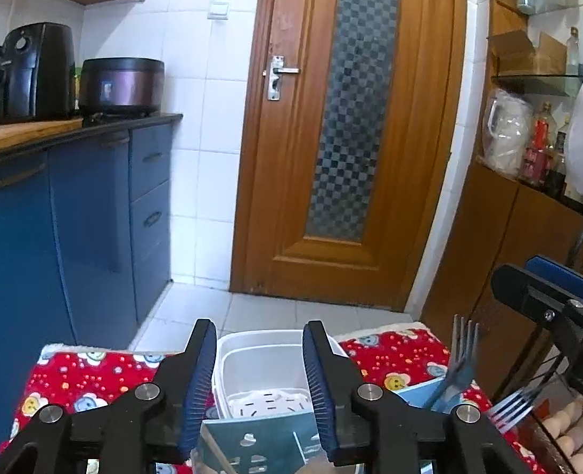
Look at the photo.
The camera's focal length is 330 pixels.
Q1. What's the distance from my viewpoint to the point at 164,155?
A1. around 1.193 metres

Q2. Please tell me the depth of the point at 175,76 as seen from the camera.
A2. around 1.159 metres

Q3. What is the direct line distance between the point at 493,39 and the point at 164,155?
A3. around 1.372 metres

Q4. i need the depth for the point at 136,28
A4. around 1.060 metres

